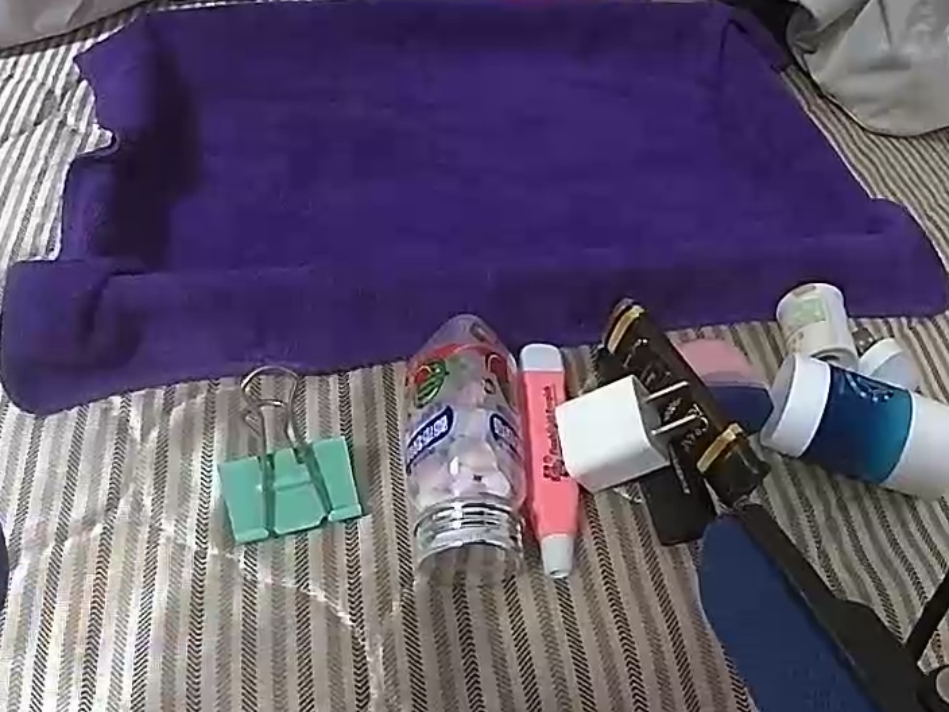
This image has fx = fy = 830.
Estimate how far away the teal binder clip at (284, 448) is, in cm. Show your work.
Physical span ≈ 3.7 cm
Edges: (223, 462), (339, 437)
Span in pixels = sqrt((339 - 223)^2 + (462 - 437)^2) = 119 px
Distance from the camera = focal length * physical span / span in pixels = 830 * 3.7 / 119 = 25.8 cm
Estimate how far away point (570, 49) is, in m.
0.438
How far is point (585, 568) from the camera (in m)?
0.241
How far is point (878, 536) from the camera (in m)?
0.240
